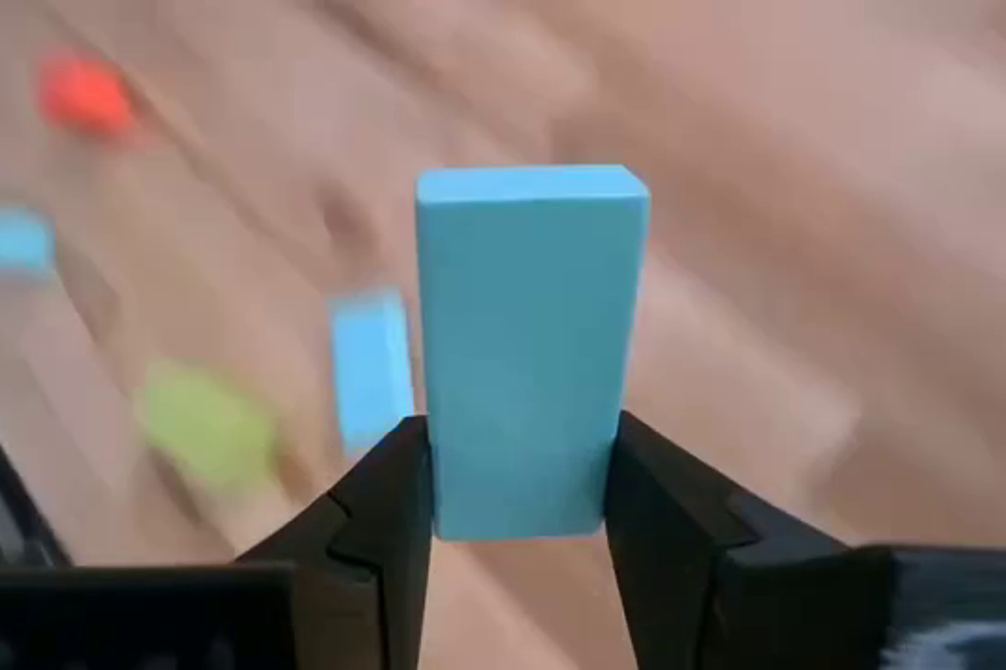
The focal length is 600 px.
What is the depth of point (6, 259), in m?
0.345
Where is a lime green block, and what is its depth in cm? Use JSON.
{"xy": [202, 419], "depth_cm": 26.3}
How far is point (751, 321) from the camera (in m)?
0.202
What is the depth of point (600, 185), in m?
0.077
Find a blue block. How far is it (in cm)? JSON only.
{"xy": [531, 231], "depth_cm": 7.6}
